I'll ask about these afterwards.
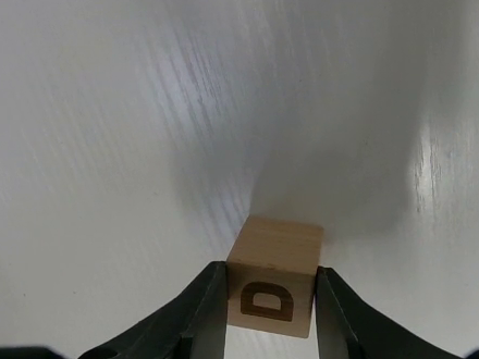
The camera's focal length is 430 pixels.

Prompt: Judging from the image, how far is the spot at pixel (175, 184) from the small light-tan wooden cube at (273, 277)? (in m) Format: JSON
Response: {"answer_m": 0.054}

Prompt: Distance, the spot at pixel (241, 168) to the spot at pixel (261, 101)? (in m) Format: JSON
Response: {"answer_m": 0.025}

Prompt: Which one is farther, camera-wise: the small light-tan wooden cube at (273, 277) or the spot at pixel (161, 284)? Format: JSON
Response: {"answer": "spot at pixel (161, 284)"}

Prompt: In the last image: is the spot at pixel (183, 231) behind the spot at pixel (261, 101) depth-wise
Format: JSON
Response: {"answer": true}

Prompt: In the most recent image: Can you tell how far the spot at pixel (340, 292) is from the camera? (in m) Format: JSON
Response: {"answer_m": 0.110}

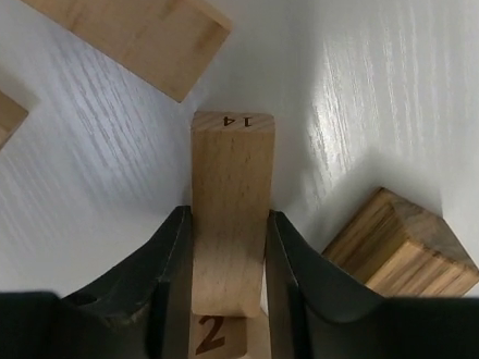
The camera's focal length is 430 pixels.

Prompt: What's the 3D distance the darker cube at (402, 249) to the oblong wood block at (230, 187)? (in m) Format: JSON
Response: {"answer_m": 0.052}

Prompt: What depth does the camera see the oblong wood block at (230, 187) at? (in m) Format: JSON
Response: {"answer_m": 0.127}

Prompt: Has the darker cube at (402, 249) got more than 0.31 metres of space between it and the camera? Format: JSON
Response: {"answer": false}

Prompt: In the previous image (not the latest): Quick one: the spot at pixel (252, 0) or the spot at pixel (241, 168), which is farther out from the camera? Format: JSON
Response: {"answer": "spot at pixel (241, 168)"}

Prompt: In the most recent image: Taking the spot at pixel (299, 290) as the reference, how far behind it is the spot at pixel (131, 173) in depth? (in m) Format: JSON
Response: {"answer_m": 0.063}

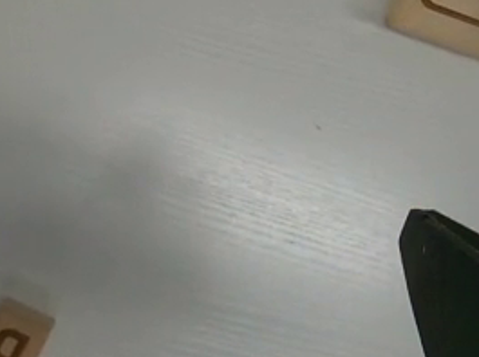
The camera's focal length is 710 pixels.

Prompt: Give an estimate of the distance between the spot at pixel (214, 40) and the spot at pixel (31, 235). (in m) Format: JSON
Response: {"answer_m": 0.147}

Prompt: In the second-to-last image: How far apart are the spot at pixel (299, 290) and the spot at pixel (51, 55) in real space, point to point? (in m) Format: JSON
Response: {"answer_m": 0.096}

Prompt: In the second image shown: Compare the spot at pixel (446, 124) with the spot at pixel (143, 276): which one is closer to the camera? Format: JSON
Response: {"answer": "spot at pixel (143, 276)"}

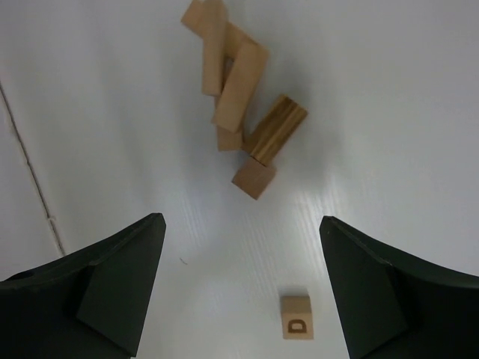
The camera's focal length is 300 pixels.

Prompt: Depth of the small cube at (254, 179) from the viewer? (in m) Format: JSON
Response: {"answer_m": 0.268}

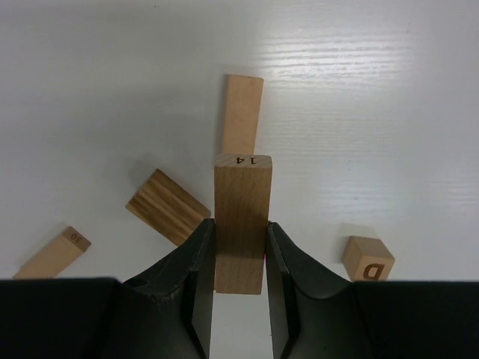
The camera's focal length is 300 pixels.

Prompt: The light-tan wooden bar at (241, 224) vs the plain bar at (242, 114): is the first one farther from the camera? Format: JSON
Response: {"answer": false}

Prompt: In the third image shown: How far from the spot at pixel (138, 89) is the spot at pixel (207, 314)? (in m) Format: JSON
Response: {"answer_m": 0.130}

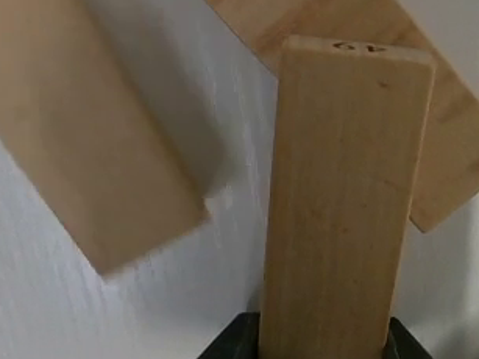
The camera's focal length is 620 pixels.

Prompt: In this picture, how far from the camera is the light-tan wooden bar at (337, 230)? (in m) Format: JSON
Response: {"answer_m": 0.108}

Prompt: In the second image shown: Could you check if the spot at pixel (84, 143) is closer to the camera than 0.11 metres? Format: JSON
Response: {"answer": false}

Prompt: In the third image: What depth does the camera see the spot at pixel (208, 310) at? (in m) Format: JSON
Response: {"answer_m": 0.397}

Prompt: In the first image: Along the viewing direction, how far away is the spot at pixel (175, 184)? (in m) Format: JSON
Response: {"answer_m": 0.163}

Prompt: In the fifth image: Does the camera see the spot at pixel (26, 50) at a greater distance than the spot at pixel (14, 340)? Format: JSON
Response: {"answer": true}

